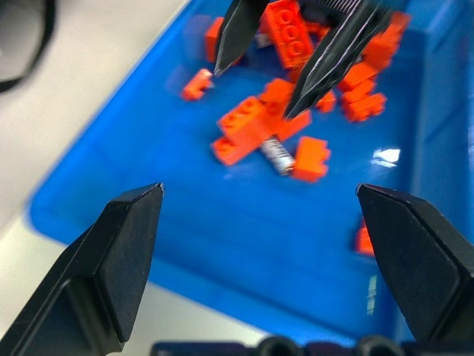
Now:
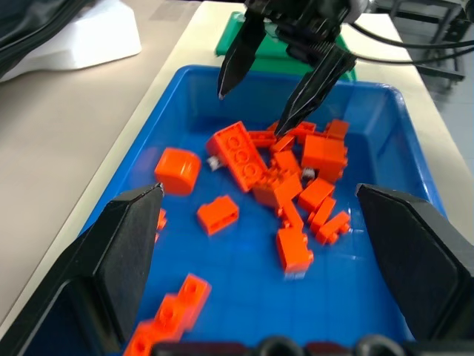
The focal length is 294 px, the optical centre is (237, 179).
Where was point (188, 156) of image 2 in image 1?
hidden
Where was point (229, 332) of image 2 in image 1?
[251, 172]
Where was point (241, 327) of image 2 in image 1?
[261, 170]
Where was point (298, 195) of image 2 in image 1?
hidden
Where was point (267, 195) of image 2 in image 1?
hidden
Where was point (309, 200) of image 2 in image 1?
[346, 80]
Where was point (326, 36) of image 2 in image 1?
out of view
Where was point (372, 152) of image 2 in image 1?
[427, 50]
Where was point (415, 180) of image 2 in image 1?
[464, 62]
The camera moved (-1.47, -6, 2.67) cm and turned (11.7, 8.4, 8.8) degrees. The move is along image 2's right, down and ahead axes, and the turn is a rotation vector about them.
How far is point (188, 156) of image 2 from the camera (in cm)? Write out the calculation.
Match in image 1: hidden, so can't triangulate
Depth ≈ 25.7 cm
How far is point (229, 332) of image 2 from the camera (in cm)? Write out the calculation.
Match in image 1: (251, 172)
Lens distortion: small
Without the rotation = (251, 172) rotated by (-11.7, -8.4, -8.8) degrees = (211, 234)
Disparity in y = 234 - 332 = -98 px
Pixels from centre = 234 - 179 = 55 px
Depth = (focal length * move down - pixels from centre * move ahead) / disparity = (294 * (-6) - 55 * 2.67) / (-98) = (-1764 - 146.85) / (-98) = -1910.85 / (-98) = 19.5 cm
